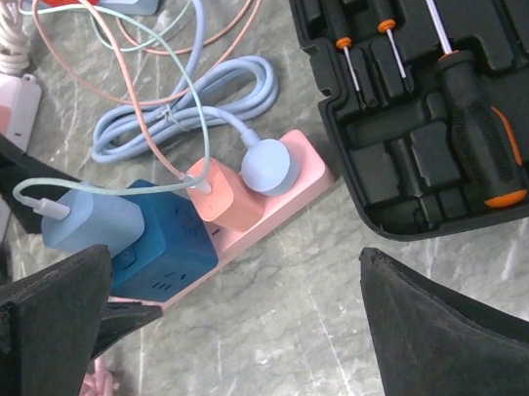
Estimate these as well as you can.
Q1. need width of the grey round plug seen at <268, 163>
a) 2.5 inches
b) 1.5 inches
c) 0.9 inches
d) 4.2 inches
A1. b

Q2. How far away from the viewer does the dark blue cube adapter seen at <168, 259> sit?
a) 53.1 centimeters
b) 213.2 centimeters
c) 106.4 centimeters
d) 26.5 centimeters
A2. d

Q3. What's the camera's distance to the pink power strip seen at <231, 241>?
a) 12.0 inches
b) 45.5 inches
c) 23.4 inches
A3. a

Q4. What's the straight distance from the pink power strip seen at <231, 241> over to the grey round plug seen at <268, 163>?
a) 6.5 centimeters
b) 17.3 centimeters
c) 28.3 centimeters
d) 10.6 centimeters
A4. a

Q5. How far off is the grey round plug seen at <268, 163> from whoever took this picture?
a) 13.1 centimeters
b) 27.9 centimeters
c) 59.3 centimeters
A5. b

